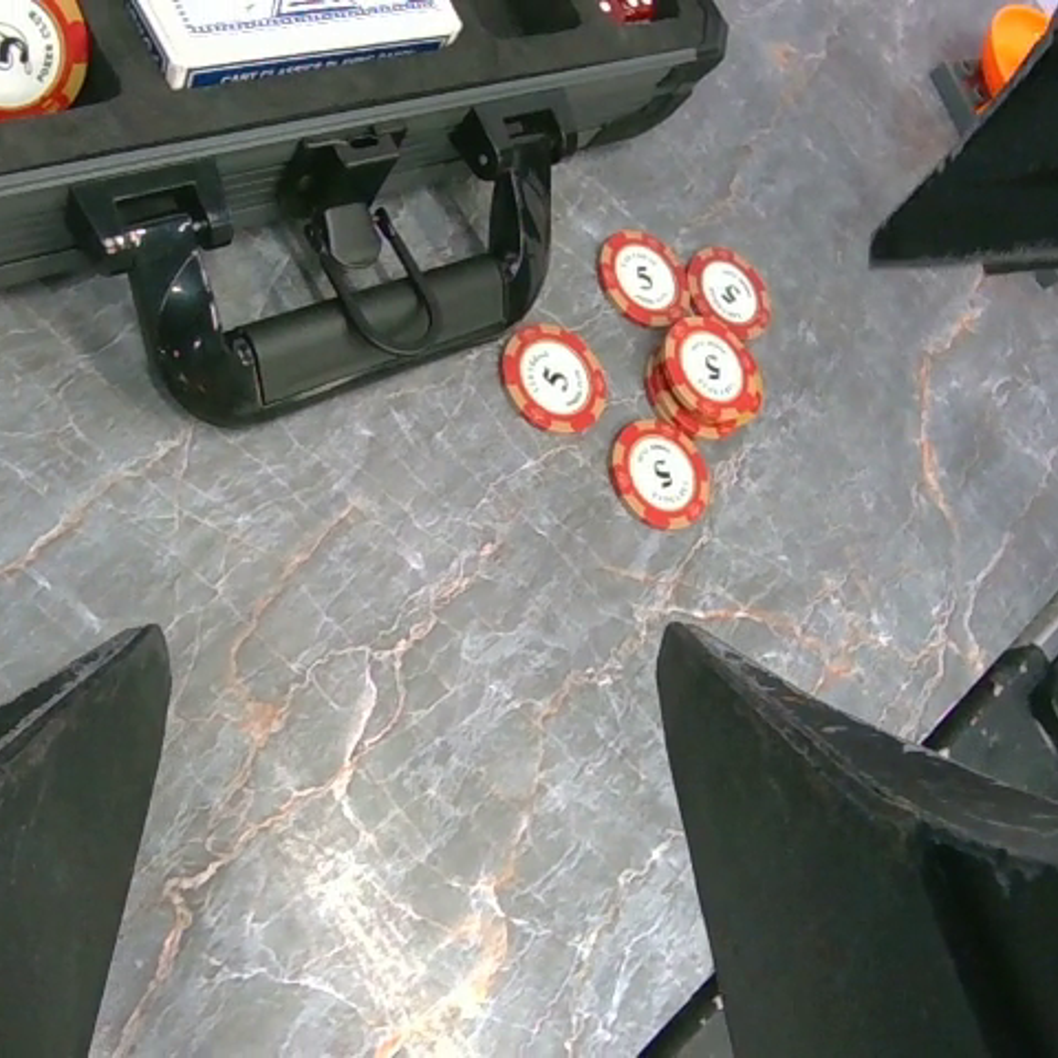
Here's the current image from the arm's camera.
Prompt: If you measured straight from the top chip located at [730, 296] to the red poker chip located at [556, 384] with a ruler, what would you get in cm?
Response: They're about 9.6 centimeters apart.

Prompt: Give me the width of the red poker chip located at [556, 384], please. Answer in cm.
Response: I'd say 3.9 centimeters.

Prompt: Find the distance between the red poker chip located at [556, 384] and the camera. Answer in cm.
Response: Maybe 31.9 centimeters.

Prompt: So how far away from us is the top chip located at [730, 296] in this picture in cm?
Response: About 36.6 centimeters.

